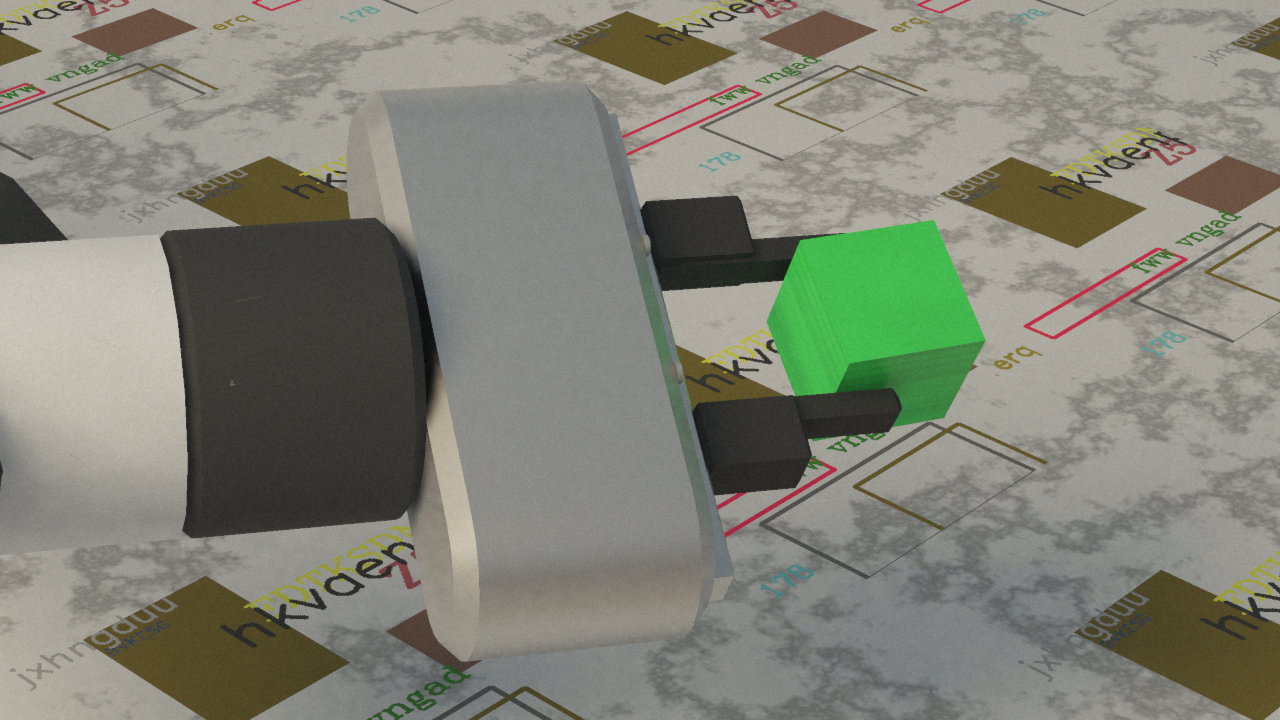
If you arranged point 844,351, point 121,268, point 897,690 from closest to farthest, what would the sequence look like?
point 121,268 → point 844,351 → point 897,690

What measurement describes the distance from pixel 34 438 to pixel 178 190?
467 mm

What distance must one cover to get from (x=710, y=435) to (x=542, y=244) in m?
0.056

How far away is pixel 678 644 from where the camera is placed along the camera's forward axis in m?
0.806

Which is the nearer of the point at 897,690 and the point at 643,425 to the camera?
the point at 643,425

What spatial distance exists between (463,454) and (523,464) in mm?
13

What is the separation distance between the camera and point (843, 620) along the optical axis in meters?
0.818

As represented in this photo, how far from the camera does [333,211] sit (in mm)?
1032

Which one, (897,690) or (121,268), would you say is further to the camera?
(897,690)

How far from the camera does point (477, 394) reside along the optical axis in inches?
24.10

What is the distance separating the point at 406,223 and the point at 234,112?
485 mm

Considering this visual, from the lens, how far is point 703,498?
61.3 cm

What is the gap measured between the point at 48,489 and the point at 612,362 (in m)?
0.122

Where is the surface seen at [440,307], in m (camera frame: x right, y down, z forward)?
(-0.043, -0.011, 0.622)

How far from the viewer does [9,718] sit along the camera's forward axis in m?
0.769

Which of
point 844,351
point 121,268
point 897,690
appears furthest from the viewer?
point 897,690

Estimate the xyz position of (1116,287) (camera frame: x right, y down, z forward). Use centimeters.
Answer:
(16.5, -2.5, 99.6)

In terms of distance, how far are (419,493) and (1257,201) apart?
1.705 ft

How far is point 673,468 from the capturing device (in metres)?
0.612

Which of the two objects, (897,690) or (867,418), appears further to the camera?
(897,690)

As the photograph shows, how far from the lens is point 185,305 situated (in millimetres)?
597

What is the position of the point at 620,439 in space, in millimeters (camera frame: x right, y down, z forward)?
(-4, 17, 613)

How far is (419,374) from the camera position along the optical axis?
0.607 metres
